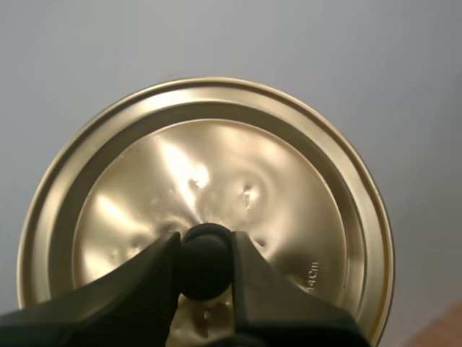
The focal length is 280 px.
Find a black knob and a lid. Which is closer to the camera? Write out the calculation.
Black knob: at (204, 271), depth ≈ 11.3 cm
Lid: at (216, 165), depth ≈ 14.0 cm
Depths: 11.3 < 14.0
Closer: black knob
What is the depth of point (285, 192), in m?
0.139
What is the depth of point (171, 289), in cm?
10.4
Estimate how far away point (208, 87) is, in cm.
13.7
